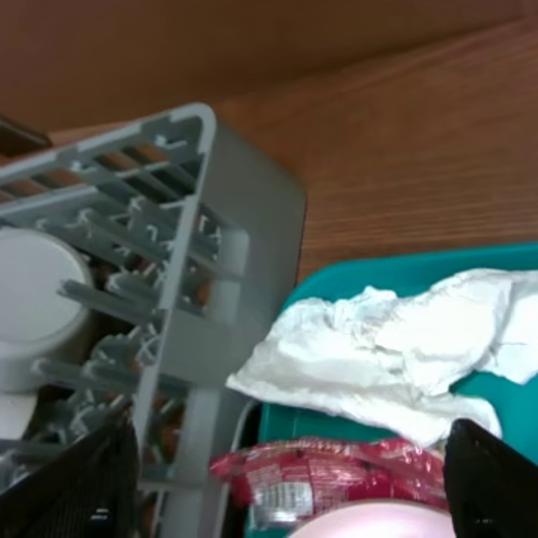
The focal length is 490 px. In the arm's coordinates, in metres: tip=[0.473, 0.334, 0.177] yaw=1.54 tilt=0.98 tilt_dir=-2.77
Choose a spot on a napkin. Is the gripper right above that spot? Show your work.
Napkin: at (416, 350)
Going straight down, the gripper lands at: (475, 475)
Error right in the picture ≈ -0.016 m
Error up in the picture ≈ 0.058 m
Picture right, in the arm's axes = (cos(yaw), sin(yaw)) = (cos(1.54), sin(1.54)) = (0.031, 1.000)
Picture up, in the arm's axes = (-sin(yaw), cos(yaw)) = (-1.000, 0.031)
Move = error right * picture right + error up * picture up = -0.016 * (0.031, 1.000) + 0.058 * (-1.000, 0.031) = (-0.058, -0.014) m
Target = tip + move = (0.473, 0.334) + (-0.058, -0.014) = (0.415, 0.320) m
Distance to move = sqrt((-0.058)^2 + (-0.014)^2) = 0.060 m
Lined up (within 0.02 m)? 0.060 >= 0.02, so no
